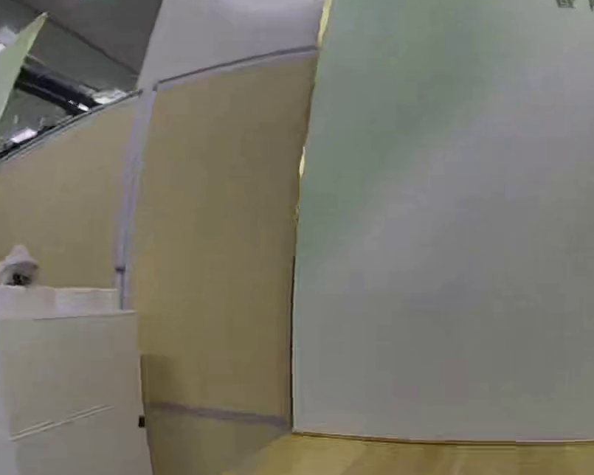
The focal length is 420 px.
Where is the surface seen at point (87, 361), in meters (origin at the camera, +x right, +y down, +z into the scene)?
(-0.343, 0.172, 0.611)

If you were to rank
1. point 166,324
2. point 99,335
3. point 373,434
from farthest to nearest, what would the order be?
point 166,324, point 99,335, point 373,434

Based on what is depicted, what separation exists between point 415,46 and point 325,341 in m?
0.506

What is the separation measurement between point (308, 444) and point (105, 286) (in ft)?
1.855

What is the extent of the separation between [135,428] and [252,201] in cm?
44.8

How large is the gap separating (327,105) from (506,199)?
13.07 inches

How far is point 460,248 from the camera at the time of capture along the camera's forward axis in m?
0.558

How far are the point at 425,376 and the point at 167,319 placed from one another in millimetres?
487

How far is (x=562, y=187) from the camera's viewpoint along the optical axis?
515mm

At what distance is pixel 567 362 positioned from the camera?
0.465m

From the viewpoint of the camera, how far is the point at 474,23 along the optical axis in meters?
0.628

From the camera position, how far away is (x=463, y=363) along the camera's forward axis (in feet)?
1.721

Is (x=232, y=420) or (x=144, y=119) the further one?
(x=144, y=119)

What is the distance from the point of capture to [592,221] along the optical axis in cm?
48.7

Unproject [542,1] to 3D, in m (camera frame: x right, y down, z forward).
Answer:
(0.389, -0.447, 0.591)

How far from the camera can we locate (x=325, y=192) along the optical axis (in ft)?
2.163

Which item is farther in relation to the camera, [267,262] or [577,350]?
[267,262]

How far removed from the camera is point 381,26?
0.695 metres

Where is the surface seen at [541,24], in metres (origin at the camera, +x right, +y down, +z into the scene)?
(0.379, -0.388, 0.581)

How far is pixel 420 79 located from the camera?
0.640 metres

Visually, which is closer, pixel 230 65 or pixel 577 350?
pixel 577 350

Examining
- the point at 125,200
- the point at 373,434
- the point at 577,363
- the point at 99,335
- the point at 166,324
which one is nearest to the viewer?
the point at 577,363

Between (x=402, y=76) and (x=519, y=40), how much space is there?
207 mm
